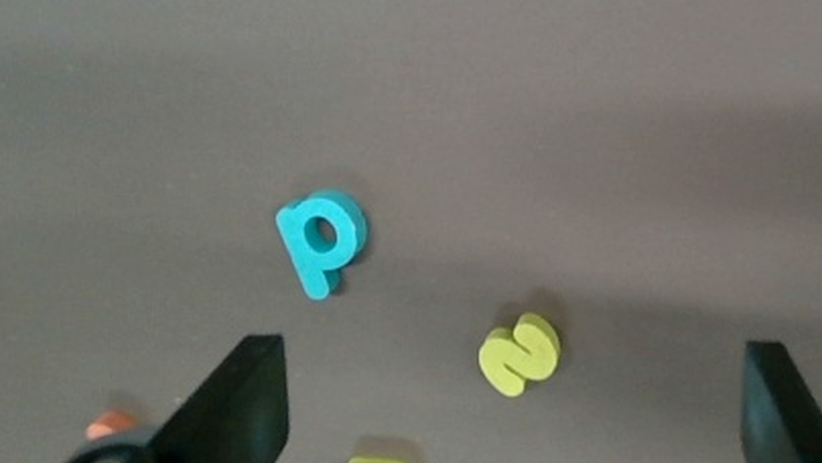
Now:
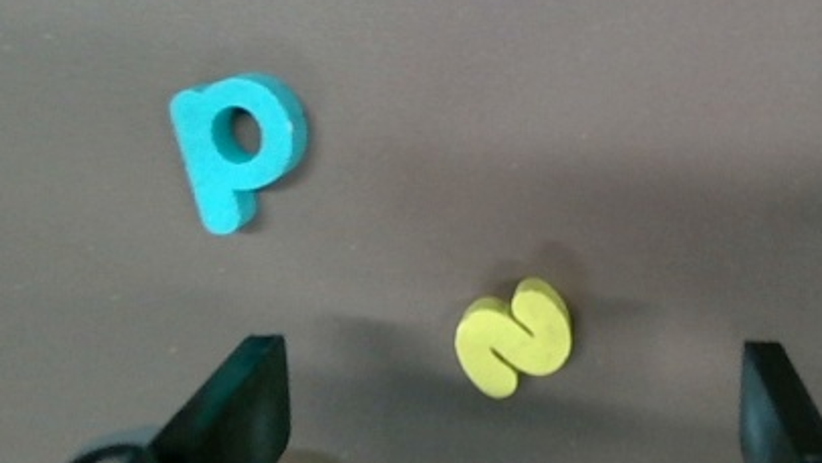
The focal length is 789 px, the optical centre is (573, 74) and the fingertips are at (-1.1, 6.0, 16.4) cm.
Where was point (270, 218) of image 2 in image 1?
[349, 286]
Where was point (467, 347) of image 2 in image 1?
[488, 364]
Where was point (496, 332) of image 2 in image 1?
[505, 353]
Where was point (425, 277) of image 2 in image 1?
[457, 316]
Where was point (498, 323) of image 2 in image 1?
[506, 347]
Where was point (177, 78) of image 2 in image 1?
[279, 196]
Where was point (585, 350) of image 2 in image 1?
[573, 359]
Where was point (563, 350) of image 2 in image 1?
[552, 362]
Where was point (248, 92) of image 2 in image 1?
[324, 206]
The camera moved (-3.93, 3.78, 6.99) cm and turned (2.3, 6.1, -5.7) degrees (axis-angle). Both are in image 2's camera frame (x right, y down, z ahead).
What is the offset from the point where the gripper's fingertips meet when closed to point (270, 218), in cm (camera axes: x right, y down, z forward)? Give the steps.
Match in image 1: (349, 286)
Lens distortion: small
Without the rotation = (349, 286) rotated by (-2.3, -6.1, 5.7) degrees = (229, 300)
Parallax in y = 300 - 218 = 82 px
Pixels from centre = 300 - 74 = 226 px
Depth = (focal length × move down - pixels from centre × move ahead) / parallax = (789 × 3.78 - 226 × 6.99) / 82 = (2982.42 - 1579.74) / 82 = 1402.68 / 82 = 17.1 cm
Right of the camera = (x - centre x) × depth / focal length = (270 - 573) × 17.1 / 789 = -6.6 cm
Down from the camera = (y - centre y) × depth / focal length = (218 - 74) × 17.1 / 789 = 3.1 cm
Offset = (right, down, depth) - fingertips = (-6.6, 3.1, 17.1) - (-1.1, 6.0, 16.4) = (-5.5, -2.9, 0.7) cm
Between the fingers? no
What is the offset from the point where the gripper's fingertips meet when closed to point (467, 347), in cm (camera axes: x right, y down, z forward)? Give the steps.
Match in image 1: (488, 364)
Lens distortion: small
Without the rotation = (488, 364) rotated by (-2.3, -6.1, 5.7) degrees = (369, 392)
Parallax in x = 369 - 467 = -98 px
Pixels from centre = 369 - 573 = -204 px
Depth = (focal length × move right - pixels from centre × move ahead) / parallax = (789 × (-3.93) - (-204) × 6.99) / (-98) = (-3100.77 - (-1425.96)) / (-98) = -1674.81 / (-98) = 17.1 cm
Right of the camera = (x - centre x) × depth / focal length = (467 - 573) × 17.1 / 789 = -2.3 cm
Down from the camera = (y - centre y) × depth / focal length = (347 - 74) × 17.1 / 789 = 5.9 cm
Offset = (right, down, depth) - fingertips = (-2.3, 5.9, 17.1) - (-1.1, 6.0, 16.4) = (-1.2, -0.1, 0.7) cm
Between the fingers? maybe
